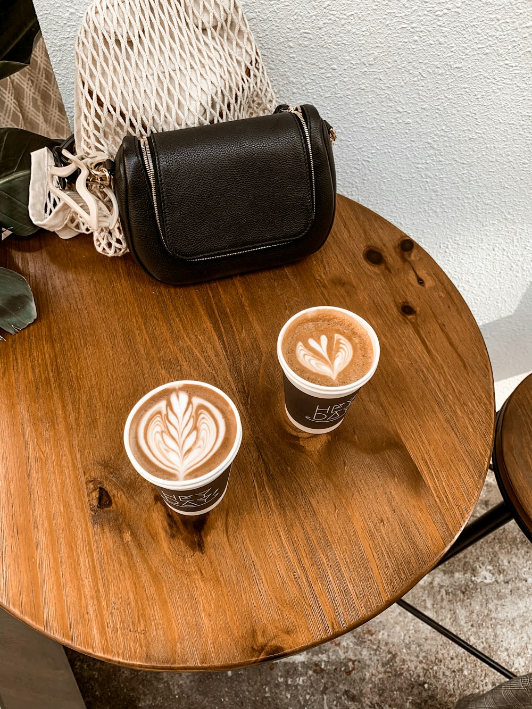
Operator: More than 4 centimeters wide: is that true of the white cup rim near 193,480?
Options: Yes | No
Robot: Yes
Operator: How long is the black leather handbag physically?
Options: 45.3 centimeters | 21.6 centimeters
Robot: 21.6 centimeters
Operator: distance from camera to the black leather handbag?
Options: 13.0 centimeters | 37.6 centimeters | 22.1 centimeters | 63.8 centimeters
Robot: 63.8 centimeters
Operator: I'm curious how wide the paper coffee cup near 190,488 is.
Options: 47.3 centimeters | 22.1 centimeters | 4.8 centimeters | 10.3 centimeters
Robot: 10.3 centimeters
